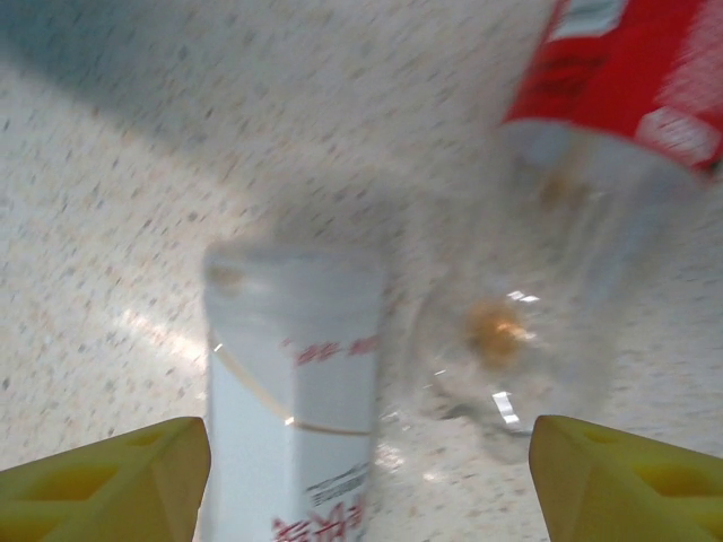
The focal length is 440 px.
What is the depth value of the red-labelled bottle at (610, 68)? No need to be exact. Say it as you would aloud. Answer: twelve centimetres
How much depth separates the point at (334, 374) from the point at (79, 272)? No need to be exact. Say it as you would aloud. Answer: seven centimetres
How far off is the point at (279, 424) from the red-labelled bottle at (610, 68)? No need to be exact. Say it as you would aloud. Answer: fifteen centimetres
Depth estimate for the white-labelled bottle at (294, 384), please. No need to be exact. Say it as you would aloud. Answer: fourteen centimetres
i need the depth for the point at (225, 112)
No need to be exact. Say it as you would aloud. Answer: twenty centimetres
